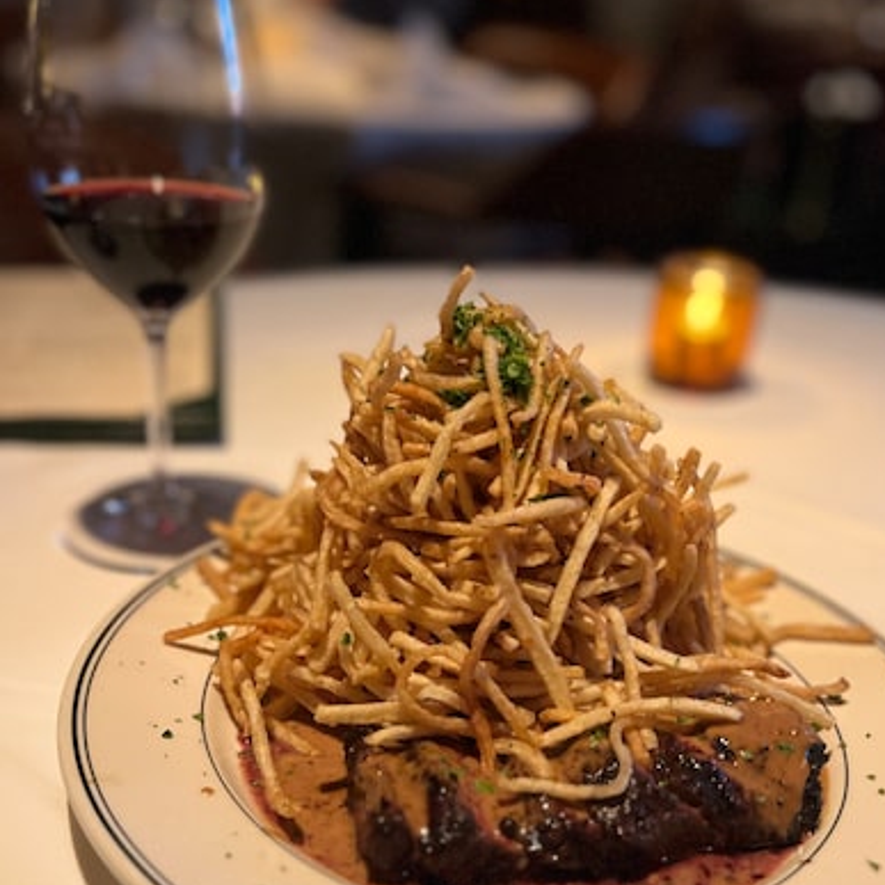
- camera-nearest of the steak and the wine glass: The steak
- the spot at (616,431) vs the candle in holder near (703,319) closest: The spot at (616,431)
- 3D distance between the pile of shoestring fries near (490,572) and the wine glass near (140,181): 243 mm
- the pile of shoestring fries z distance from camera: 545 mm
